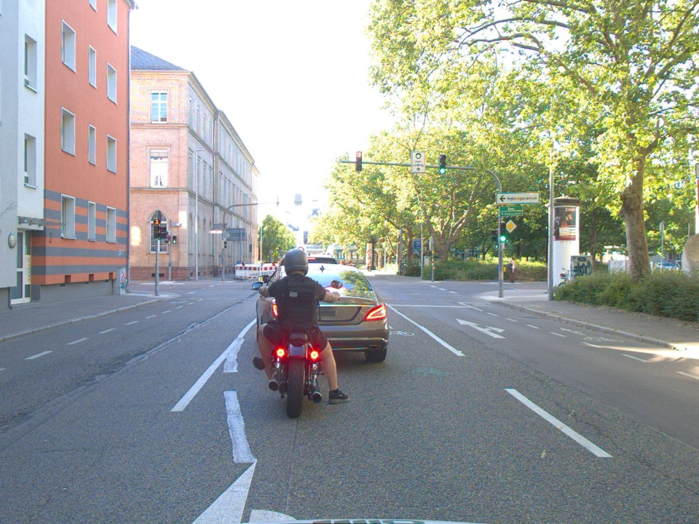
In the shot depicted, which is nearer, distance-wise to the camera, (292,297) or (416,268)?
(292,297)

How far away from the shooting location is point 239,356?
446 inches

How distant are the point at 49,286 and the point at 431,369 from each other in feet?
53.8

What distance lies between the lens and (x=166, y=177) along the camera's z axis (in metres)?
48.4

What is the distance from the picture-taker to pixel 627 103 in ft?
58.8

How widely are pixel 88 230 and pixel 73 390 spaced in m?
18.3

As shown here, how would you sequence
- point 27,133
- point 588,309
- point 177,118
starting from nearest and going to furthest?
1. point 27,133
2. point 588,309
3. point 177,118

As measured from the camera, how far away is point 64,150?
75.7 ft

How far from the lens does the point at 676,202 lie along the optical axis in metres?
26.5

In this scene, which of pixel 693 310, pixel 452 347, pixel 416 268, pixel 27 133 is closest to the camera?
pixel 452 347

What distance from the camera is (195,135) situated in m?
50.5

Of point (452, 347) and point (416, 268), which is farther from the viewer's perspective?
point (416, 268)

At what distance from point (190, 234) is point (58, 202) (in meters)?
27.8

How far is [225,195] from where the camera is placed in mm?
66123

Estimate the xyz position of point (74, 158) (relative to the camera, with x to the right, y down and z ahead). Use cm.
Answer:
(-949, -339, 2405)

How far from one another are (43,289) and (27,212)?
2.66m

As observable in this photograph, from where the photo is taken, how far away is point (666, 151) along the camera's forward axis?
26365mm

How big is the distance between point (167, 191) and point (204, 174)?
880cm

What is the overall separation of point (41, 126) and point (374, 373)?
16237 millimetres

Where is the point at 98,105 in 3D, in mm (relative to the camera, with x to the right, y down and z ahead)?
(-9599, -5695, 26703)

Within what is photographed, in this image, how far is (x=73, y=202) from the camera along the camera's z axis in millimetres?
24221

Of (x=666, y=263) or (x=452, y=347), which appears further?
(x=666, y=263)

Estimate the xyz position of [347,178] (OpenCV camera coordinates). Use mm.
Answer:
(-263, -8600, 76404)
